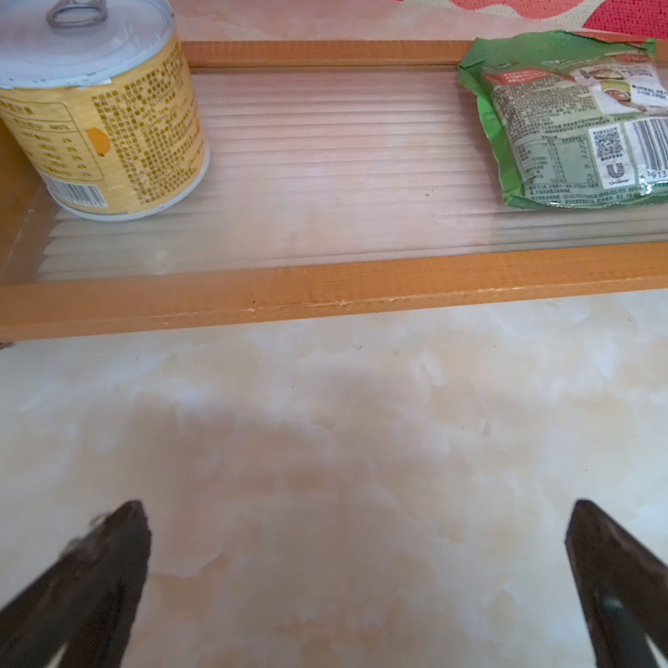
Prompt: Tell me how to nudge the arm so it's aiming right at the yellow can. Answer in centimeters. Digits only. Positive means right and up.
Response: (-9.8, +7.1)

Prompt: According to the camera on the gripper, do we move up or down to point at the green packet?
Response: up

Prompt: What's the z-distance of the yellow can from the camera? Answer in centimeters. Digits only.
Response: 15.4

Prompt: How far forward, along the gripper's axis, is the green packet from the tips of the jaws? Answer in centimeters. Digits only.
Response: 15.4

Prompt: Compared with the jaws, is the green packet on the left or the right?
Response: right

